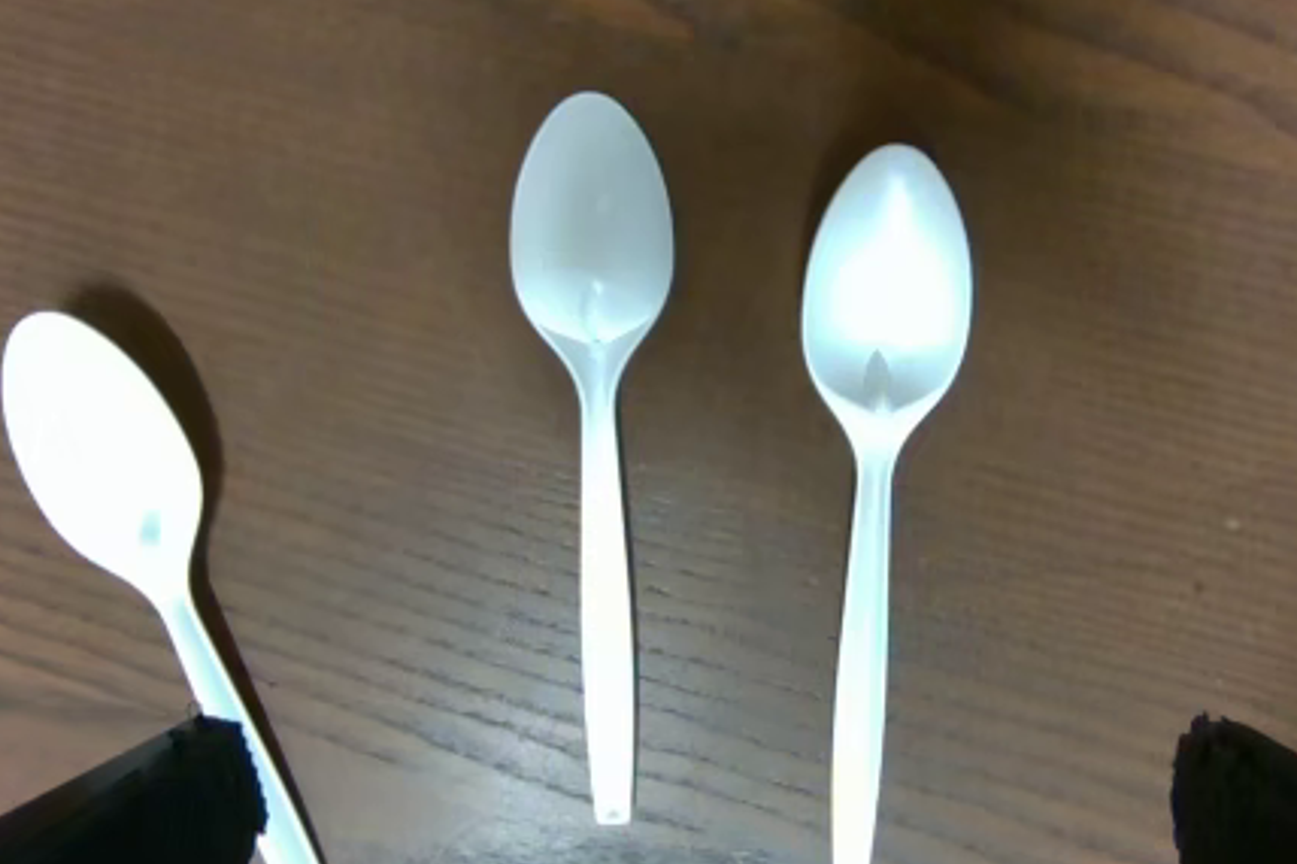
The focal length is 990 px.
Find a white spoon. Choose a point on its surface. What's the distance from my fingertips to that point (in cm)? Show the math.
Where the fingertips would meet: pixel (690, 775), depth ~ 9.5 cm
White spoon: pixel (589, 198), depth ~ 22.3 cm
Ahead = object depth - fingertip depth = 22.3 - 9.5 = 12.8 cm
Right of the fingertips ~ -2.4 cm
Down from the fingertips ~ -8.5 cm
Distance = sqrt(ahead**2 + right**2 + down**2) = sqrt(12.8**2 + (-2.4)**2 + (-8.5)**2) = 15.6 cm
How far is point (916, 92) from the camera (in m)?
0.23
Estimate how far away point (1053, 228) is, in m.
0.23
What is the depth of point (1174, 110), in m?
0.23
